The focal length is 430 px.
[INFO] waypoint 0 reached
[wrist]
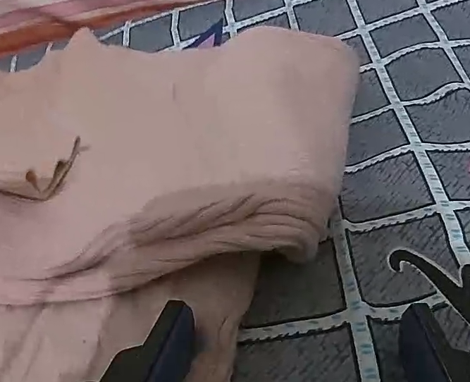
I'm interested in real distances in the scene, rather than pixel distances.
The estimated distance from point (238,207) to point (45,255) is 7.3 cm.
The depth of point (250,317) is 12.8 cm.
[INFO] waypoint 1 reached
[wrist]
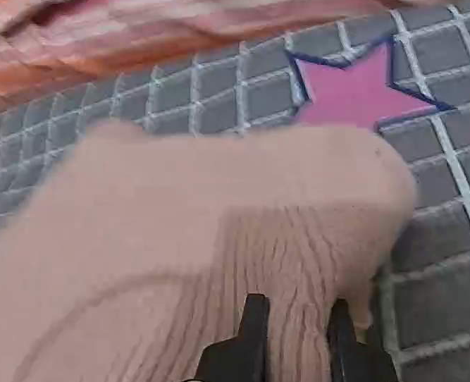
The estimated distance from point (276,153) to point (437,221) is 7.8 cm.
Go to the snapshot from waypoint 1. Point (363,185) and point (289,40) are 21.1 cm apart.
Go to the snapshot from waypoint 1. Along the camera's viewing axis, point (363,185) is 15.2 cm out.
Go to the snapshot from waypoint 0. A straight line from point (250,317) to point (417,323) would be 5.2 cm long.
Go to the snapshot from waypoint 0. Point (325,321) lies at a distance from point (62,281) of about 8.8 cm.
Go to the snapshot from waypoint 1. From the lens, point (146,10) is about 39.2 cm away.
